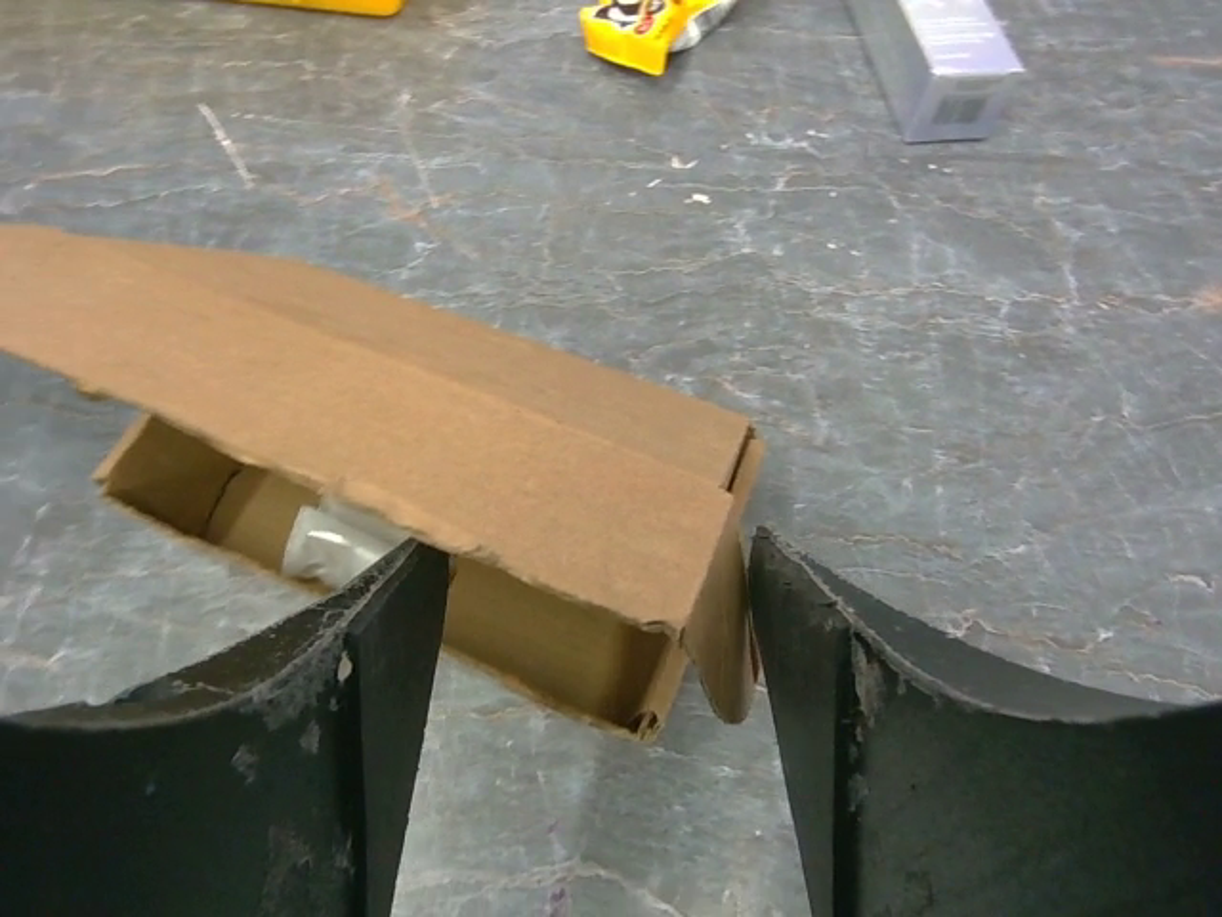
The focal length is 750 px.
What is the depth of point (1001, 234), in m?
0.342
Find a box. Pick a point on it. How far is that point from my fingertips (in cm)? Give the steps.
Where the fingertips would meet: pixel (596, 551), depth ≈ 14.9 cm
Box: pixel (948, 67), depth ≈ 33.8 cm
Ahead = object depth - fingertip depth = 33.8 - 14.9 = 18.9 cm
Right of the fingertips ≈ 15.8 cm
Down from the fingertips ≈ -19.7 cm
Distance = √(ahead² + right² + down²) = √(18.9² + 15.8² + (-19.7)²) = 31.5 cm
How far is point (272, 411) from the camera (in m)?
0.134
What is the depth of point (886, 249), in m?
0.336
